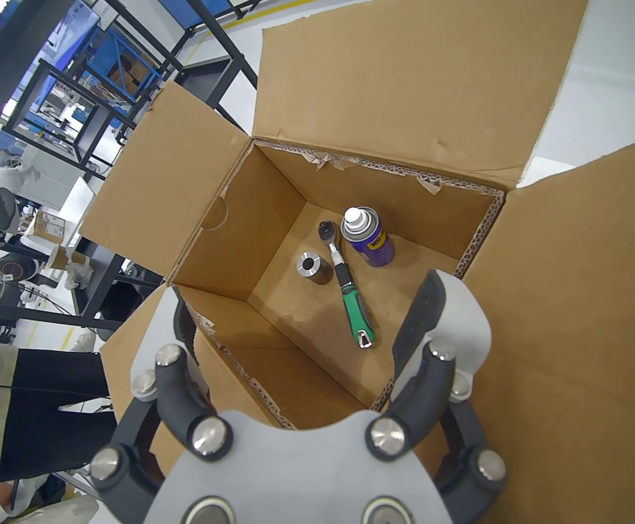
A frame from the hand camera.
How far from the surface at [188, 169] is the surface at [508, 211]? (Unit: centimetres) 34.8 cm
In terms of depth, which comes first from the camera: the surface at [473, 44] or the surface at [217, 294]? the surface at [473, 44]
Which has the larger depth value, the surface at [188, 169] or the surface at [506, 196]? the surface at [188, 169]
